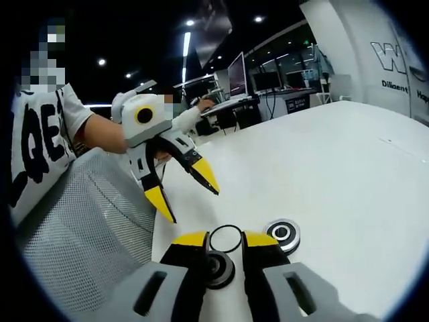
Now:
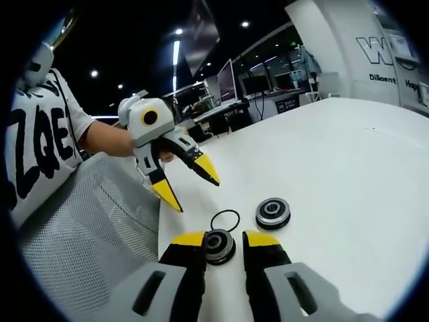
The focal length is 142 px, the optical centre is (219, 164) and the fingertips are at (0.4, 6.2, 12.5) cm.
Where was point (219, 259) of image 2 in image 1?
[218, 284]
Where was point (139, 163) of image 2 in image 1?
[132, 165]
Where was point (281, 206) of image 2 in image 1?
[291, 231]
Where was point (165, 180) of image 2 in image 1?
[159, 187]
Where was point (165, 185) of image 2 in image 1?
[158, 193]
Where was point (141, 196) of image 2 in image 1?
[137, 196]
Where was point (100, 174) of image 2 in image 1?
[95, 172]
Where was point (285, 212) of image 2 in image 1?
[295, 239]
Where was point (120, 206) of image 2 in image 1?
[116, 206]
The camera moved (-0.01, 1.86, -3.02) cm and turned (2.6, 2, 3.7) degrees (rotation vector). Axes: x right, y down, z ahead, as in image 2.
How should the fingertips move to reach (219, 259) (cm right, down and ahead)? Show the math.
Same point in image 1: (218, 284)
Lens distortion: too large to triangulate
Depth ≈ 12.6 cm
Right of the camera ≈ 0.0 cm
Down from the camera ≈ 10.0 cm
Offset = (right, down, depth) - fingertips = (0.0, 10.0, 12.6) - (0.4, 6.2, 12.5) = (-0.4, 3.8, 0.1) cm
If I closed now, would that point be between the fingertips? no
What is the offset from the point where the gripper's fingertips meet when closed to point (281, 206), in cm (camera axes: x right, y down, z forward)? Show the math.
Same point in image 1: (291, 231)
Lens distortion: too large to triangulate
Depth ≈ 15.5 cm
Right of the camera ≈ 7.4 cm
Down from the camera ≈ 5.1 cm
Offset = (right, down, depth) - fingertips = (7.4, 5.1, 15.5) - (0.4, 6.2, 12.5) = (7.0, -1.1, 3.0) cm
If I closed now, would that point be between the fingertips? no
